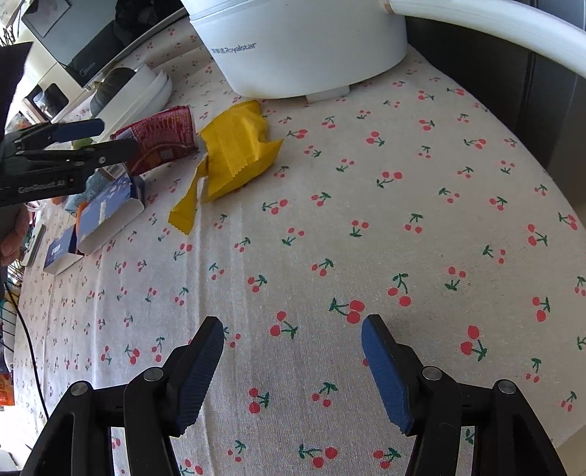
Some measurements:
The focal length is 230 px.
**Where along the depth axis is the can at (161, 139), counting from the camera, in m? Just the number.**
0.210

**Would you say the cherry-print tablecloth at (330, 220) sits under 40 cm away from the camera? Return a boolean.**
True

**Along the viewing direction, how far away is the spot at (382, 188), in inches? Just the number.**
5.7

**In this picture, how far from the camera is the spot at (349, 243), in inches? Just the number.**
5.3

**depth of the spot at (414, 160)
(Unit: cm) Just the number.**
14.6

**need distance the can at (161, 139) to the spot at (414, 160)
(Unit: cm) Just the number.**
21.7

